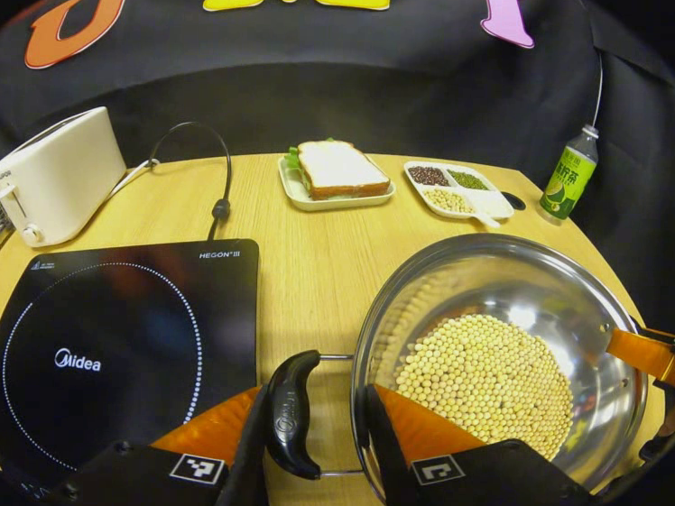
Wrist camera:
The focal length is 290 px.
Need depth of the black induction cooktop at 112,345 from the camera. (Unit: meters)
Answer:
0.138 m.
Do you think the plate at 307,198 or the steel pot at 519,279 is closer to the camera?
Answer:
The steel pot, it seems.
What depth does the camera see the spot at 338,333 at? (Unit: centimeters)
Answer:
That's 21.7 cm.
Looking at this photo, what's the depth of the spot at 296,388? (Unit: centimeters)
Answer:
Somewhere near 11.5 cm.
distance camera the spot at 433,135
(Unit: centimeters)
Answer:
It's 55.6 cm away.
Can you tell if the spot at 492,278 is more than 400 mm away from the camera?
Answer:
no
